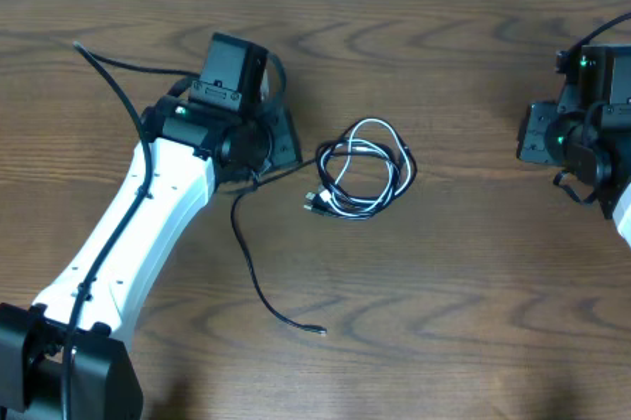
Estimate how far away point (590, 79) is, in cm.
59.3
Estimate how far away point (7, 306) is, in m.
0.436
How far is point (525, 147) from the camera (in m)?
0.705
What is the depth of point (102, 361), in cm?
41.7
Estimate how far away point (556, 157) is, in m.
0.682
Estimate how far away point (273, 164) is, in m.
0.719
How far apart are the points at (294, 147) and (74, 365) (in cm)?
36.7
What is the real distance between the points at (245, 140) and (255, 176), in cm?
13.3
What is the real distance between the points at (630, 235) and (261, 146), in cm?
36.0
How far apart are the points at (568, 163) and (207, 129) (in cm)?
36.8
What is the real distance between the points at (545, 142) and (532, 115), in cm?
3.3
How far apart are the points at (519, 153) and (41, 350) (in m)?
0.517
